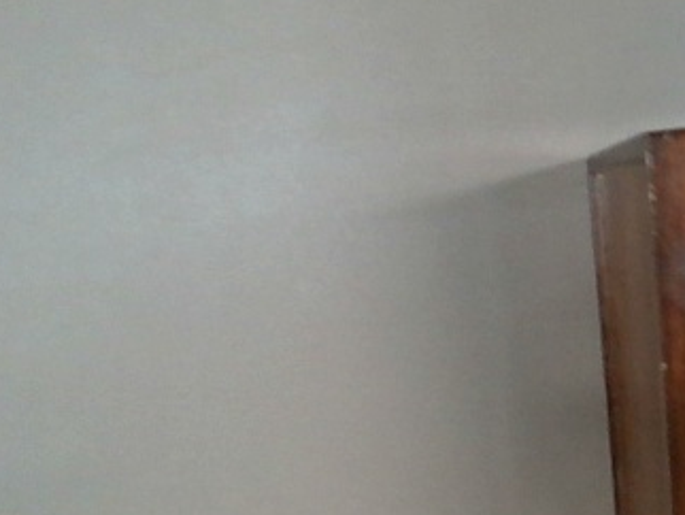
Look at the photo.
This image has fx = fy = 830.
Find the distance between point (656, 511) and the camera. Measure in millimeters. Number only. 427
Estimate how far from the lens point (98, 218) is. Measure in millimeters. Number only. 646
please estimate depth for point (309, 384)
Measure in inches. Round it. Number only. 25
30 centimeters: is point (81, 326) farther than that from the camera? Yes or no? yes
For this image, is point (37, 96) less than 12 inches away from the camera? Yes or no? no
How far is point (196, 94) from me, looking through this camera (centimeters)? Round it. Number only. 63
